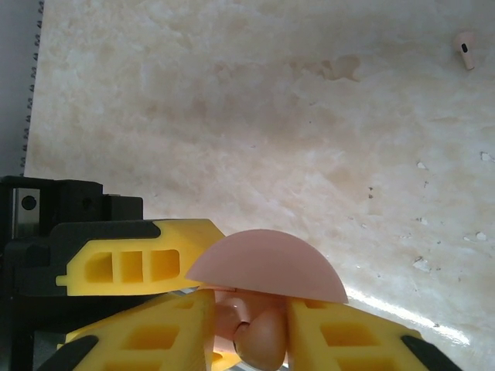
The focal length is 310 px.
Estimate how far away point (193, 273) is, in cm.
9.2
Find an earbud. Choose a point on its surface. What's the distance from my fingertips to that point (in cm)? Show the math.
Where the fingertips would meet: at (249, 303), depth: about 9.3 cm
Earbud: at (465, 40), depth: about 26.7 cm
Ahead = object depth - fingertip depth = 26.7 - 9.3 = 17.4 cm
Right of the fingertips: about 19.2 cm
Down from the fingertips: about -16.7 cm
Distance = sqrt(ahead^2 + right^2 + down^2) = sqrt(17.4^2 + 19.2^2 + (-16.7)^2) = 30.8 cm
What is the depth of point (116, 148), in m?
0.457
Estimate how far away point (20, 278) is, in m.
0.121
